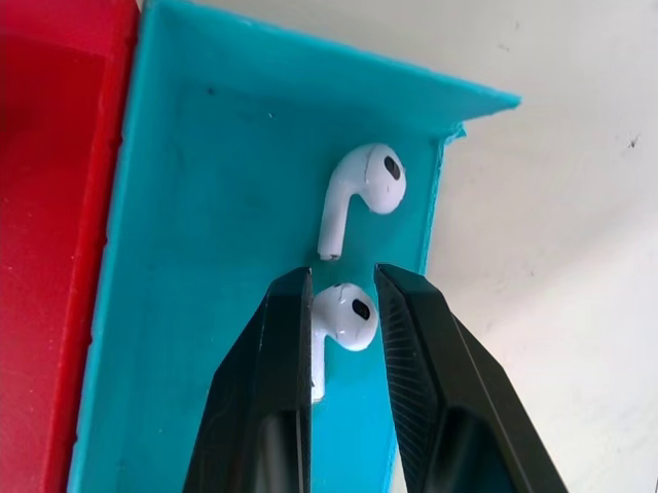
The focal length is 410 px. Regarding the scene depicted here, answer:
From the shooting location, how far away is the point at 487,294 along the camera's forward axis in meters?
0.141

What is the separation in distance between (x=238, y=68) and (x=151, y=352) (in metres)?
0.074

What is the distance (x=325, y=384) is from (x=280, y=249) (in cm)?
4.0

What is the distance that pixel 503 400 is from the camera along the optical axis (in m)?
0.062

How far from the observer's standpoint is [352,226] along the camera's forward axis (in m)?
0.120

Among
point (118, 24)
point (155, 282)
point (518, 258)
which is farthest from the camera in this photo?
point (518, 258)

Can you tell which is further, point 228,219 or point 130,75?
point 228,219

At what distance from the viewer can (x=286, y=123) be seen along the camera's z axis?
0.363 feet

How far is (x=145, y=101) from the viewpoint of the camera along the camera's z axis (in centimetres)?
7.8

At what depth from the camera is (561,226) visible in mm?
149

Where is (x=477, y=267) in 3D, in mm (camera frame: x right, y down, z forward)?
(53, 9, 138)

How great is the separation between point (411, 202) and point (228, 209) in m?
0.055

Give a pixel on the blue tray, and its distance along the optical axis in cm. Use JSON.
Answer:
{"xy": [206, 205], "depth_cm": 10.5}

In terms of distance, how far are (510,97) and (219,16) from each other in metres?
0.067

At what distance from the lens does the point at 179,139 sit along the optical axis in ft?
0.333

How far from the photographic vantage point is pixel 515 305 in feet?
0.478

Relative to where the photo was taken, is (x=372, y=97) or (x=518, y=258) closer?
(x=372, y=97)

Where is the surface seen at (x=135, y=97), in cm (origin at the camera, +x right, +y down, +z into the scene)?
(-3.5, -2.7, 7.5)

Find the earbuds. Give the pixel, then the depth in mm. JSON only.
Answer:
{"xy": [346, 316], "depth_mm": 98}
